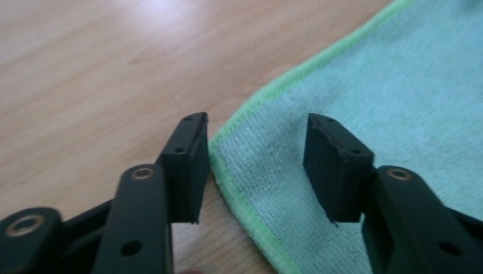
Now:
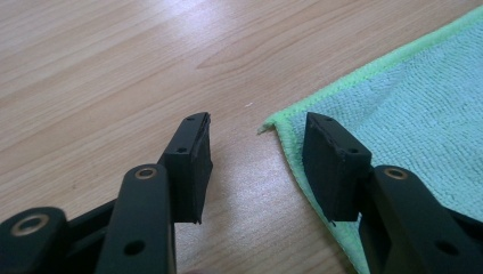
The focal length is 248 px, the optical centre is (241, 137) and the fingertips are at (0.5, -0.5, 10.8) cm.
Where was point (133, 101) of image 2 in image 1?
[66, 97]
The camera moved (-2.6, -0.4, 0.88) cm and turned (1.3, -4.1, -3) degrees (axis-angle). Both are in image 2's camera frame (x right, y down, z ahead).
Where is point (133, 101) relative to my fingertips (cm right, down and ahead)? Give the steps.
In image 1: (66, 97)
Lens distortion: small
Without the rotation = (66, 97) rotated by (-1.3, 4.1, 3) degrees = (94, 96)
Shift in x = 94 − 133 = -39 px
Pixels from centre = 94 − 241 = -147 px
Depth = (focal length × move right − pixels from centre × move ahead) / shift = (248 × (-2.6) − (-147) × 0.88) / (-39) = (-644.8 − (-129.36)) / (-39) = -515.44 / (-39) = 13.2 cm
Right of the camera = (x − centre x) × depth / focal length = (133 − 241) × 13.2 / 248 = -5.7 cm
Down from the camera = (y − centre y) × depth / focal length = (101 − 137) × 13.2 / 248 = -1.9 cm
Offset = (right, down, depth) − fingertips = (-5.7, -1.9, 13.2) − (0.5, -0.5, 10.8) = (-6.2, -1.4, 2.4) cm
Between the fingers? no
